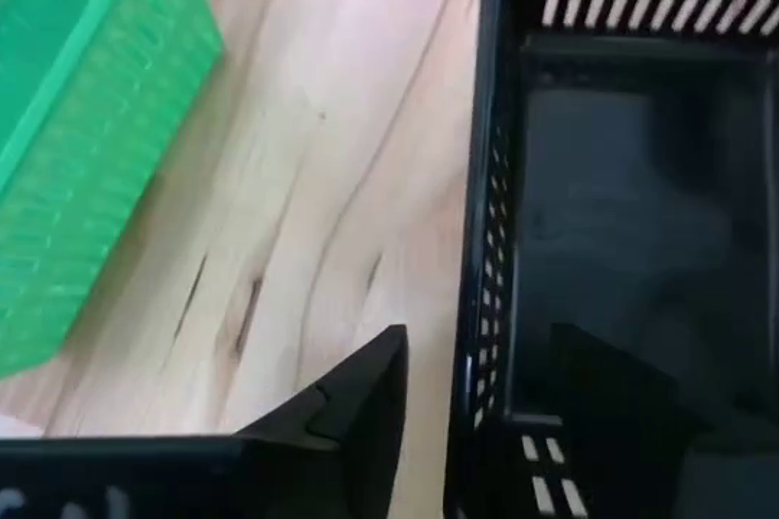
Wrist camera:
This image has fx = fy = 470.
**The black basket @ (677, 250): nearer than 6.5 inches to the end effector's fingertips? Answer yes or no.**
yes

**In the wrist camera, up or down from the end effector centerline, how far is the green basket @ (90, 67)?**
up: 2.5 inches

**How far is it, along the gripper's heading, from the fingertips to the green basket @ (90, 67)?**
roughly 1.4 inches

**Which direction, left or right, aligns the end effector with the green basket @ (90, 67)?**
left

